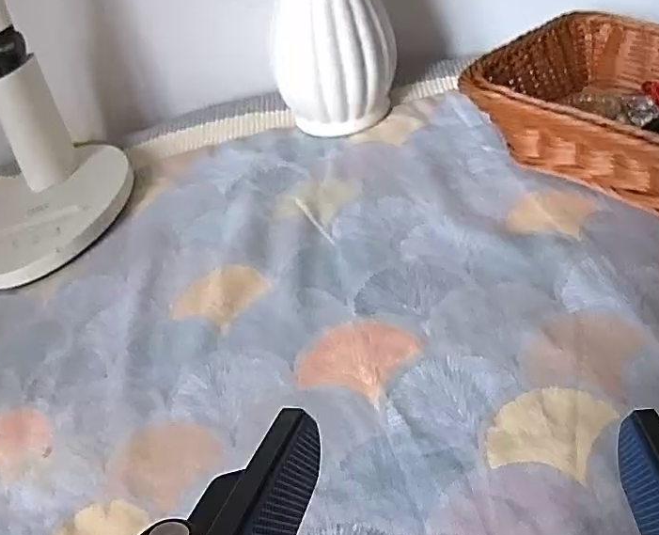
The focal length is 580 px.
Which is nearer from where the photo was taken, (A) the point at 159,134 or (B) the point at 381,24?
(B) the point at 381,24

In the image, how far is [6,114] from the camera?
392 millimetres

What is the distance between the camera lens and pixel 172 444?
0.827ft

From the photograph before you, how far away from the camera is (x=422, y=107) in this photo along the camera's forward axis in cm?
43.9

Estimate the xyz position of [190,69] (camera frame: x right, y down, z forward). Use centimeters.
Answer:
(-13.1, -17.3, 48.9)

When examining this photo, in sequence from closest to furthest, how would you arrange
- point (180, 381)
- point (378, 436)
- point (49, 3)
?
point (378, 436) → point (180, 381) → point (49, 3)

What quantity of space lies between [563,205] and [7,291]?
0.378 meters

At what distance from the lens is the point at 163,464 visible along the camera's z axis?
245 millimetres

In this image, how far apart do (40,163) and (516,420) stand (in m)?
0.400

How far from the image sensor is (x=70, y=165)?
44.3cm

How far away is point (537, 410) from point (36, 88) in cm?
41.2

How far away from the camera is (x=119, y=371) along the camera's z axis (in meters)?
0.293

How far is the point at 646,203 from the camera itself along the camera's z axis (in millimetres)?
301

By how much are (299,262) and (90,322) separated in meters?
0.133

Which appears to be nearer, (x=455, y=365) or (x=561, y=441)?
(x=561, y=441)

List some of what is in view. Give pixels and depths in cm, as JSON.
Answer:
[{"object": "white desk lamp", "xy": [44, 207], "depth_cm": 41.6}]

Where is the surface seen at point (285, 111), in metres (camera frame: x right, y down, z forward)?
(-0.040, -0.127, 0.469)

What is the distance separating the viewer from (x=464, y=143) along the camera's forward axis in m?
0.393
